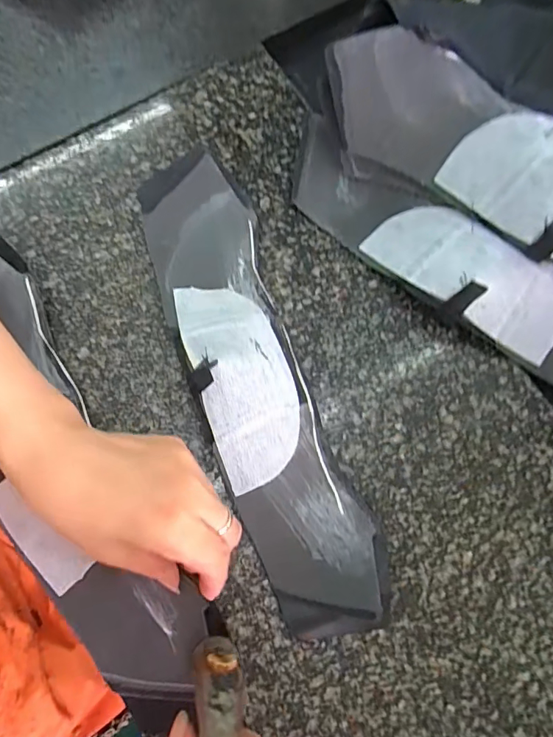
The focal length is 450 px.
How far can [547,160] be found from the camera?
30.6cm

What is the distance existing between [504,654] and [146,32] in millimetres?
544

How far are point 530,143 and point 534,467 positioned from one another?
202 millimetres

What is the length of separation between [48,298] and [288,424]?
7.68 inches

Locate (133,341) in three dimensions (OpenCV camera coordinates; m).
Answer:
(-0.103, -0.017, 0.321)

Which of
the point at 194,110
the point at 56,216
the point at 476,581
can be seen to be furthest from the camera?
the point at 194,110

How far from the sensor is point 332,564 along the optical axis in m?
0.279

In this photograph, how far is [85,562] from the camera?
0.822 feet

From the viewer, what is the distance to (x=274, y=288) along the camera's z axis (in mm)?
350

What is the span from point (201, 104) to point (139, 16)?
0.107 meters

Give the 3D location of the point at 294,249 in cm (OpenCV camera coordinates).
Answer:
(1.1, -8.6, 36.5)

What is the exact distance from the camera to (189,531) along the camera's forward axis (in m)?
0.212

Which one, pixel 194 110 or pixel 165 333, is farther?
pixel 194 110

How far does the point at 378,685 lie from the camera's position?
0.860 ft

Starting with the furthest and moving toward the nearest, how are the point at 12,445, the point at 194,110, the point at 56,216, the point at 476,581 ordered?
the point at 194,110
the point at 56,216
the point at 476,581
the point at 12,445

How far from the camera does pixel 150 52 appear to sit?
411 mm

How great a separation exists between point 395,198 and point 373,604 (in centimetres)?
28.6

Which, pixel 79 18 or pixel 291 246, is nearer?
pixel 291 246

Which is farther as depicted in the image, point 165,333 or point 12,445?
point 165,333

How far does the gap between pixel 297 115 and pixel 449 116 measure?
0.127 m

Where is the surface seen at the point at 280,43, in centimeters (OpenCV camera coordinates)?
(-0.1, -27.1, 44.0)

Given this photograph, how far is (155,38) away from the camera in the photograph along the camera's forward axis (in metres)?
0.418

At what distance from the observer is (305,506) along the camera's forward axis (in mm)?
289
